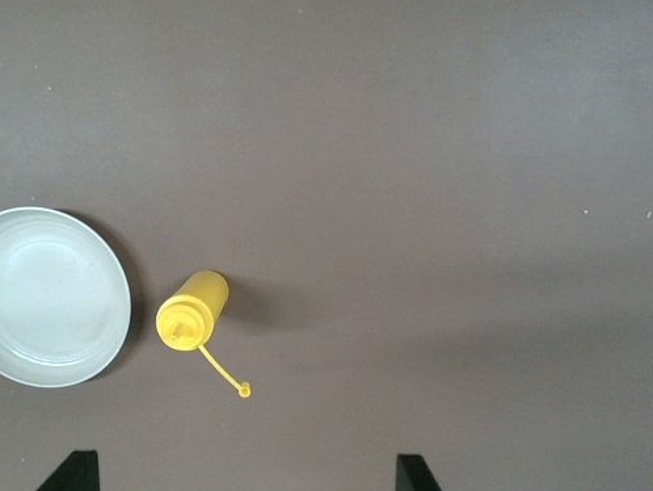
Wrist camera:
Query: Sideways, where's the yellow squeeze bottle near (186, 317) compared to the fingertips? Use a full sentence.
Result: Laterally, the yellow squeeze bottle near (186, 317) lies away from the gripper tips by 65 mm to the left.
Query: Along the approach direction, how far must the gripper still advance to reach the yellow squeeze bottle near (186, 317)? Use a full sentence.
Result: The remaining forward travel before the fingers are even with the yellow squeeze bottle near (186, 317) is 245 mm.
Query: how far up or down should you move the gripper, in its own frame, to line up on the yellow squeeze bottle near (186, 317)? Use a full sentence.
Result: The vertical component of the yellow squeeze bottle near (186, 317)'s offset from the gripper axis, in the wrist image, is 2 mm up.
